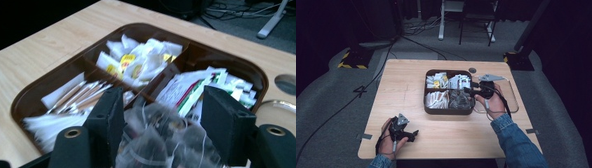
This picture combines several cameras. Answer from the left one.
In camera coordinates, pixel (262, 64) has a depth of 33 cm.
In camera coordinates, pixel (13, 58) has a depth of 39 cm.
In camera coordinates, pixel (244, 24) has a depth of 171 cm.
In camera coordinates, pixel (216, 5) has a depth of 201 cm.
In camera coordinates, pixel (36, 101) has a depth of 24 cm.
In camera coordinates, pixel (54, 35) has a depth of 45 cm.
